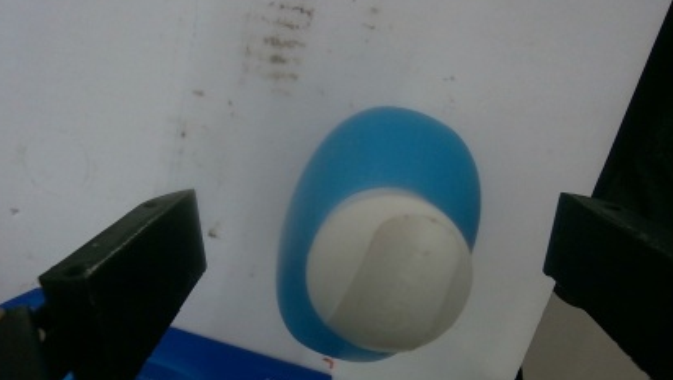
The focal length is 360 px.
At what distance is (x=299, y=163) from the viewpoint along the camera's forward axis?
0.255m

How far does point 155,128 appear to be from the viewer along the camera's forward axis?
0.838 ft

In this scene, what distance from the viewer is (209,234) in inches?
10.52

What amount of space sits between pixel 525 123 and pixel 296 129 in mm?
159

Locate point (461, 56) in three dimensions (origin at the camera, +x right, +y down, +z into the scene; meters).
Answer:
(0.084, -0.090, 0.237)

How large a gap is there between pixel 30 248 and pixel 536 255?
387 millimetres

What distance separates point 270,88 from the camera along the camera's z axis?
24.7cm

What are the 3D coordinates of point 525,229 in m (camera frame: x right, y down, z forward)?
(0.137, 0.028, 0.256)

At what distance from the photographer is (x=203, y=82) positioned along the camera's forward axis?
0.814 ft

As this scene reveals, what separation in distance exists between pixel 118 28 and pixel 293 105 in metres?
0.132

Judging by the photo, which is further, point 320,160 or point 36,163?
point 36,163

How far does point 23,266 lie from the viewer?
279 millimetres

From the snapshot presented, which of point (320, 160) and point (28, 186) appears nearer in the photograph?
point (320, 160)

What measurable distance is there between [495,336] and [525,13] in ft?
0.765

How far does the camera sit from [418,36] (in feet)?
0.776

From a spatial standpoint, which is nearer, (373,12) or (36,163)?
(373,12)

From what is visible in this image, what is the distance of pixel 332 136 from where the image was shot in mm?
247

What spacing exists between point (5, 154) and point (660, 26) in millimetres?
467

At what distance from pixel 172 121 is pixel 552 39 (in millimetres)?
267

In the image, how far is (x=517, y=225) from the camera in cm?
25.6

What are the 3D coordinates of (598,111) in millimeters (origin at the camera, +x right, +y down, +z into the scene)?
(179, -54, 240)
